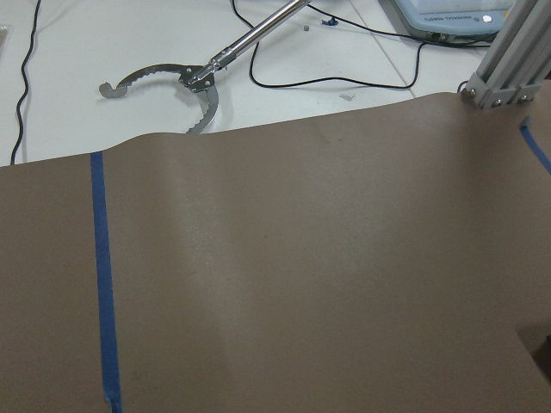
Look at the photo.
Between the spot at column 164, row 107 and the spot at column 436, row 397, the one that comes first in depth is the spot at column 436, row 397.
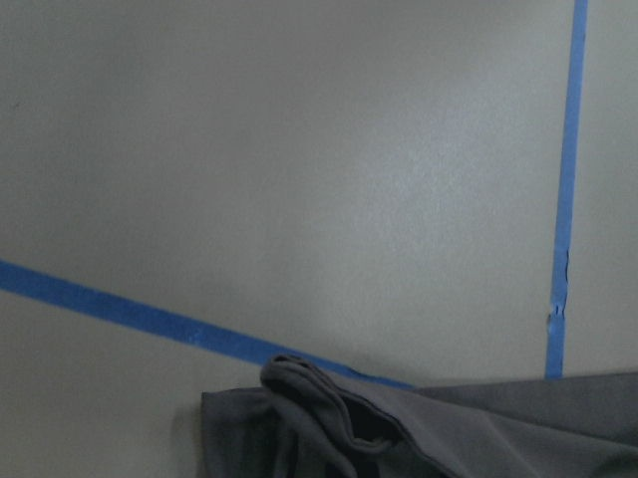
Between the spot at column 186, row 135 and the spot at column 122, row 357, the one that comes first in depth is the spot at column 122, row 357.
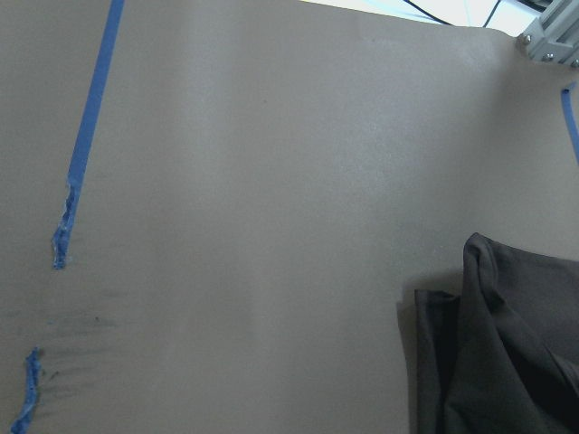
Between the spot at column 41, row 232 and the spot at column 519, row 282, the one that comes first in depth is the spot at column 41, row 232.
